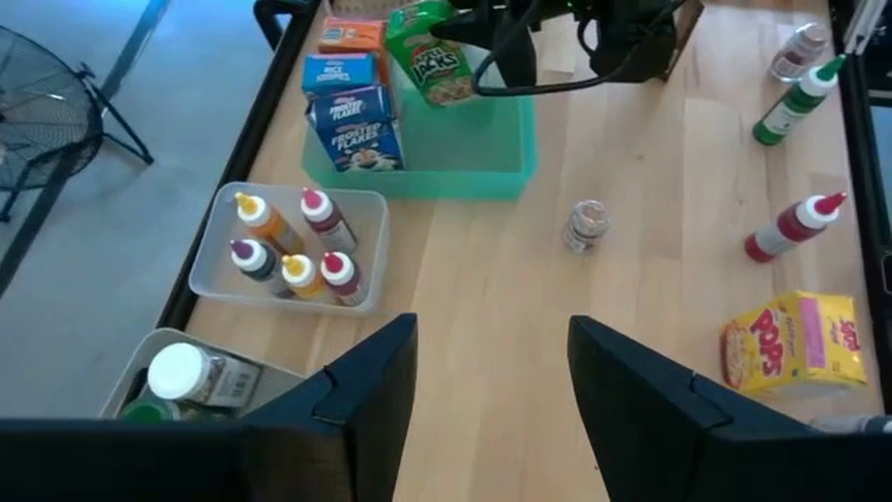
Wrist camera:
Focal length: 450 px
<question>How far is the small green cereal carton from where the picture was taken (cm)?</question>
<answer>47.1 centimeters</answer>
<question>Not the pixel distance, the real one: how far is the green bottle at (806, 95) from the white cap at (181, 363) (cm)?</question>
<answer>65.4 centimeters</answer>
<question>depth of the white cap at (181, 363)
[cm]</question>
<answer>36.8 centimeters</answer>
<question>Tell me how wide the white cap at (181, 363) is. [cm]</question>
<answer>4.6 centimeters</answer>
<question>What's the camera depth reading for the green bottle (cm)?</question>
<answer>46.7 centimeters</answer>
